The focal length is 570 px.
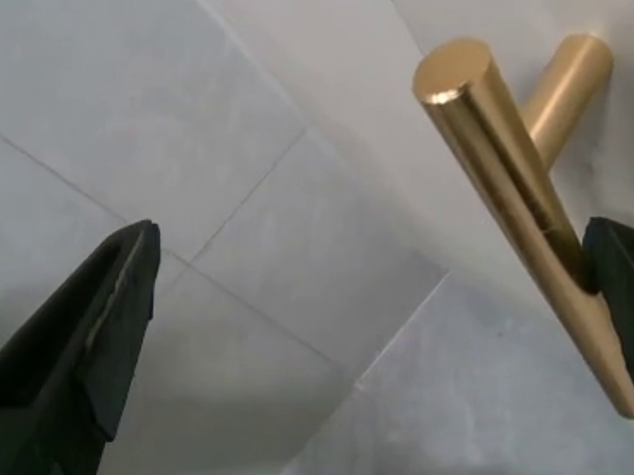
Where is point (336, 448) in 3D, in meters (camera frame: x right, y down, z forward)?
(0.033, 0.335, 0.882)

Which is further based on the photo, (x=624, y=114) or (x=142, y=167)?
(x=142, y=167)

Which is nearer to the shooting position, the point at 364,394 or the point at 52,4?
the point at 52,4

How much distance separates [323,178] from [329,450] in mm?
463

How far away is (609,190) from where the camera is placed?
0.228 meters

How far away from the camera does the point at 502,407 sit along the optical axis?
754 mm

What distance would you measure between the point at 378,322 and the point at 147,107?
46.8 cm

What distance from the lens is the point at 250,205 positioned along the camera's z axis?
64.6 centimetres

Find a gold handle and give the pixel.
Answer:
[524, 203]

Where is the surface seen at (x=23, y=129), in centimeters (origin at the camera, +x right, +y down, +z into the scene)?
(-25.6, -9.4, 50.1)

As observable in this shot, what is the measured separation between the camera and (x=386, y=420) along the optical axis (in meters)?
0.852

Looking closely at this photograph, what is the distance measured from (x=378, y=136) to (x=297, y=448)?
0.602 m

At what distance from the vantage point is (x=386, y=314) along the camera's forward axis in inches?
33.34

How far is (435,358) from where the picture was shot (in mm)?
852

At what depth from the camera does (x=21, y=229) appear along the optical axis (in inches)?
21.26

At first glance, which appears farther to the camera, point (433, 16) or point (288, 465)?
point (288, 465)

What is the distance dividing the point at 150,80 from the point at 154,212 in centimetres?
13.7

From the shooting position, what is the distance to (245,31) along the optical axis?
1.669 feet
